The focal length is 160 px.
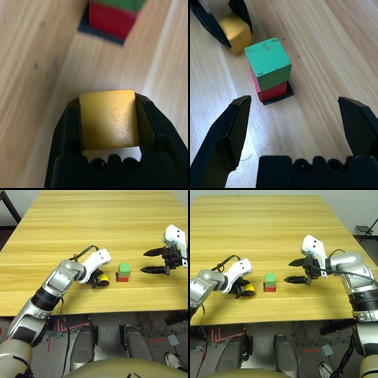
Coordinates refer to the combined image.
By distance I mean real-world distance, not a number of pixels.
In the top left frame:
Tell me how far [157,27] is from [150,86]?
6.0 centimetres

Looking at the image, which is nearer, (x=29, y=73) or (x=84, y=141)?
(x=84, y=141)

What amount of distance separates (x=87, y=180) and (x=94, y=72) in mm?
108

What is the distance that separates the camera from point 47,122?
14.1 cm

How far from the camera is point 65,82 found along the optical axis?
0.147 meters

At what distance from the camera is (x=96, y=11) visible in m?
0.132

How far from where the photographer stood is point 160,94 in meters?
0.149

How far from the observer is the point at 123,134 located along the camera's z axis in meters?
0.104

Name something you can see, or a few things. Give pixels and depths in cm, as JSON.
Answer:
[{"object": "yellow block", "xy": [108, 119], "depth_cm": 10.6}]

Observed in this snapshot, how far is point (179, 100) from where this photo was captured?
149mm

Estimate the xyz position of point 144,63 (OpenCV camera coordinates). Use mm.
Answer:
(48, -29, 152)

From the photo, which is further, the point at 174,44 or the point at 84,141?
the point at 174,44

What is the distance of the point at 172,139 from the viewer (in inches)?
3.04

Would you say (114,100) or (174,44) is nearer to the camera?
(114,100)

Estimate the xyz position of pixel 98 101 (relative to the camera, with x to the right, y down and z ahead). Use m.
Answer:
(0.003, 0.006, 0.108)

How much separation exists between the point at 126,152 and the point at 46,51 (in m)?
0.121

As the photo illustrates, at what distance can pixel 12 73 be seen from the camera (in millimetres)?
145

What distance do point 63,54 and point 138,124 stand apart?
95mm
